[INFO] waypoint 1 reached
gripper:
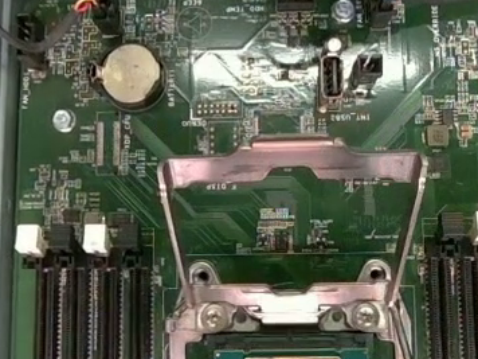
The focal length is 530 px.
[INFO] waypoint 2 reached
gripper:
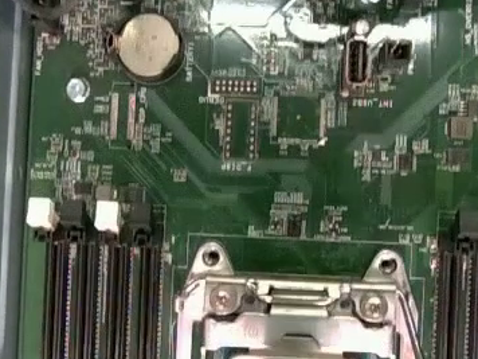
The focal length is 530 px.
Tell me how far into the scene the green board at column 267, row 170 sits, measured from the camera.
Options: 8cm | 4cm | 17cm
17cm
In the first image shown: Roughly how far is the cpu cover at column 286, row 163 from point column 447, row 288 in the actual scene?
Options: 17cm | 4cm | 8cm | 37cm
8cm
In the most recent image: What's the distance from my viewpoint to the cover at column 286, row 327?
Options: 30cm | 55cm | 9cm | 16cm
16cm
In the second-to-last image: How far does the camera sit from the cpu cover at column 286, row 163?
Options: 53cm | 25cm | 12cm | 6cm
12cm
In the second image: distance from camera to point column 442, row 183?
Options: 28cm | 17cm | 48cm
17cm
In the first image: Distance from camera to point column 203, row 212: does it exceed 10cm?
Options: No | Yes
Yes
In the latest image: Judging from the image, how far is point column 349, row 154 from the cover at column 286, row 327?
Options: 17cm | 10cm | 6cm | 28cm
6cm
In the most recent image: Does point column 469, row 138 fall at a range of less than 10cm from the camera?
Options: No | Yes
No
